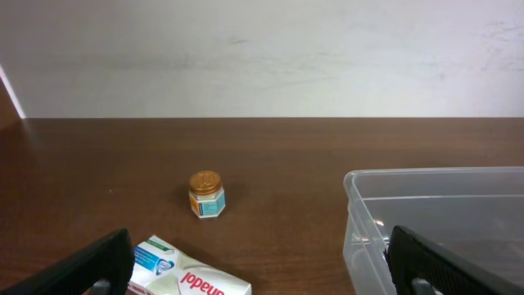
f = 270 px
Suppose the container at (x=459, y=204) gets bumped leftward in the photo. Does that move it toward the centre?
yes
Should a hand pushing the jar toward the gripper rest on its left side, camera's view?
yes
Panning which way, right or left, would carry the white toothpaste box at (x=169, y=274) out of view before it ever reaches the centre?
right
